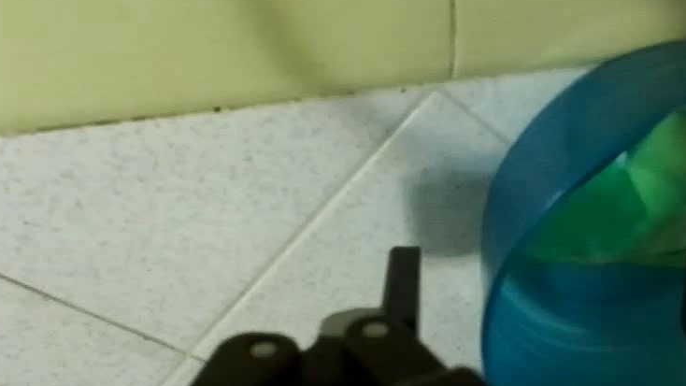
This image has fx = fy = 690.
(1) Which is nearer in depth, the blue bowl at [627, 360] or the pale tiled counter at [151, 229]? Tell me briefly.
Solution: The pale tiled counter is the nearer one.
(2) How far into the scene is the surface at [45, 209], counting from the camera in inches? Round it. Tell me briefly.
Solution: The camera is 7 in from the surface at [45, 209].
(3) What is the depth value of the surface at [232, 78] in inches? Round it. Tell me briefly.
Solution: The camera is 6 in from the surface at [232, 78].
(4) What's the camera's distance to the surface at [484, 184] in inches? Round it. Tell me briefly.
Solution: It's 7 in away.
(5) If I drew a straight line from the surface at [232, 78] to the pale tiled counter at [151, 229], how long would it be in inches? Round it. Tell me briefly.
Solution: That's roughly 2 in.
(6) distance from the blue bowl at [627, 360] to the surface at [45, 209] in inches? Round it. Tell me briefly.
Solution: Roughly 7 in in a straight line.
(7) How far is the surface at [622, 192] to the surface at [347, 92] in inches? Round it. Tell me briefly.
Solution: Roughly 3 in.
